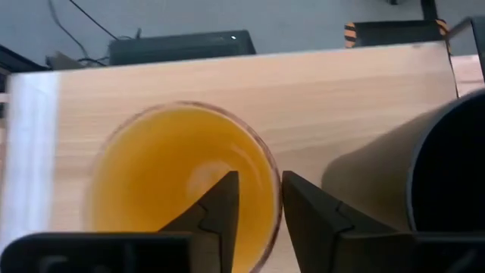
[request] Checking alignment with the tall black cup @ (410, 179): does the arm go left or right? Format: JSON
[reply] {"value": "right"}
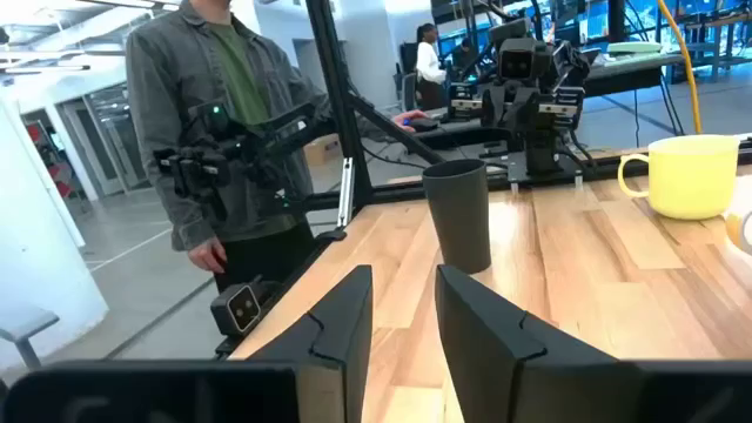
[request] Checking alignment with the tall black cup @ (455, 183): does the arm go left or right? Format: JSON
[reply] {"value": "right"}
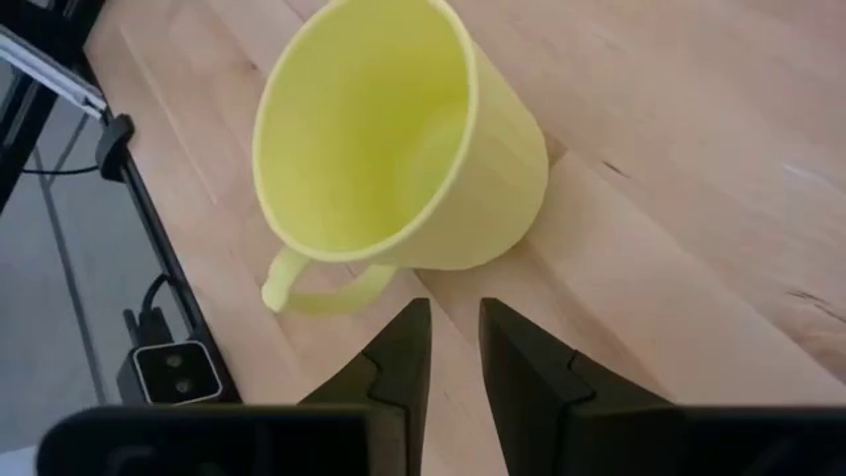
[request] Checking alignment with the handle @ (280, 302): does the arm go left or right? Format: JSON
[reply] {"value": "left"}
